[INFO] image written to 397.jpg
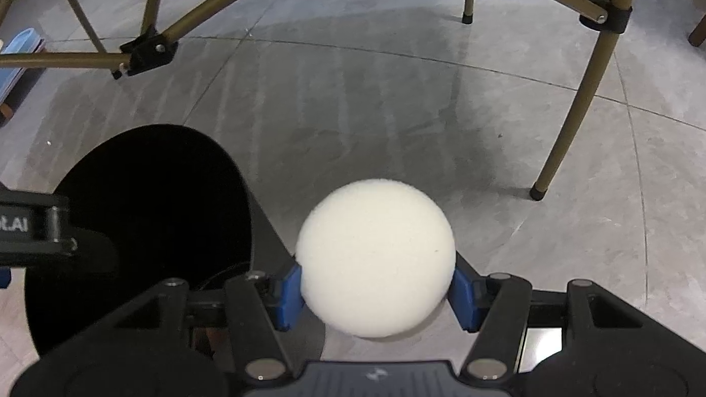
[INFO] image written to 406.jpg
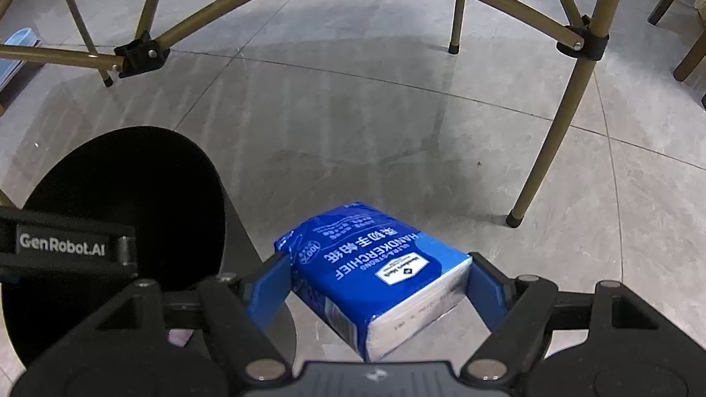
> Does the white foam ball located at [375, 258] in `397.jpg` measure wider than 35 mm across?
Yes.
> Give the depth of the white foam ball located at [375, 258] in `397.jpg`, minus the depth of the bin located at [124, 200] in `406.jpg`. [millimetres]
-195 mm.
